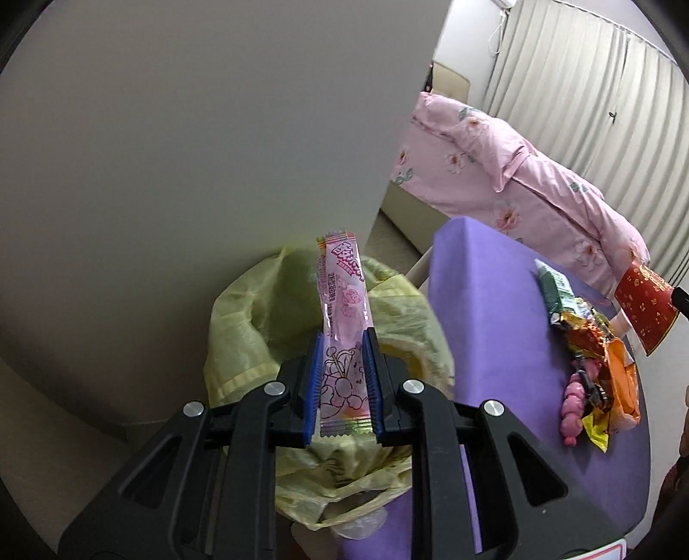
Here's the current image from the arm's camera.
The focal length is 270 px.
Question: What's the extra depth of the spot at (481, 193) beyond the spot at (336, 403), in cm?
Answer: about 72.2 centimeters

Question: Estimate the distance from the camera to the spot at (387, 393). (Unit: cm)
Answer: about 7.8 centimeters

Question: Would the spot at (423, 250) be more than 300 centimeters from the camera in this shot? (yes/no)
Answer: no

